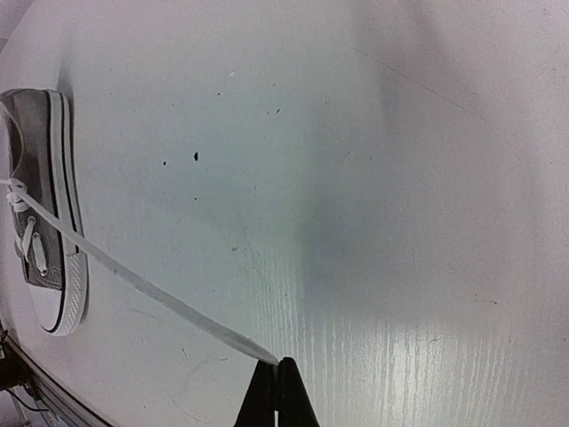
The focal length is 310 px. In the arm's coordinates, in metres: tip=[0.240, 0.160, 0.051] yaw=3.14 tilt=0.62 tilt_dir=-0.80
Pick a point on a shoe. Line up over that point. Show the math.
Shoe: pixel (36, 115)
Where the gripper would land: (333, 313)
Offset right in the image ≈ -0.268 m
Offset up in the image ≈ 0.144 m
Image right, in the arm's axes = (cos(yaw), sin(yaw)) = (cos(3.14), sin(3.14)) = (-1.000, 0.002)
Image up, in the arm's axes = (-sin(yaw), cos(yaw)) = (-0.002, -1.000)
Move = offset right · image right + offset up · image up = -0.268 · (-1.000, 0.002) + 0.144 · (-0.002, -1.000) = (0.268, -0.145) m
Goal = tip + move = (0.240, 0.160) + (0.268, -0.145) = (0.508, 0.015) m
Length of the move = √(0.268² + (-0.145)²) = 0.305 m
Lined up already (within 0.02 m)? 0.305 ≥ 0.02, so no
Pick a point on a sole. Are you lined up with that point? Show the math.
Sole: pixel (74, 297)
Where the gripper would land: (333, 313)
Offset right in the image ≈ -0.230 m
Offset up in the image ≈ -0.029 m, ignoring height (the point only appears above the landing spot because of the viewpoint)
Image right, in the arm's axes = (cos(yaw), sin(yaw)) = (cos(3.14), sin(3.14)) = (-1.000, 0.002)
Image up, in the arm's axes = (-sin(yaw), cos(yaw)) = (-0.002, -1.000)
Move = offset right · image right + offset up · image up = -0.230 · (-1.000, 0.002) + (-0.029) · (-0.002, -1.000) = (0.230, 0.029) m
Goal = tip + move = (0.240, 0.160) + (0.230, 0.029) = (0.470, 0.189) m
Length of the move = √(0.230² + 0.029²) = 0.232 m
Lined up (within 0.02 m)? 0.232 ≥ 0.02, so no
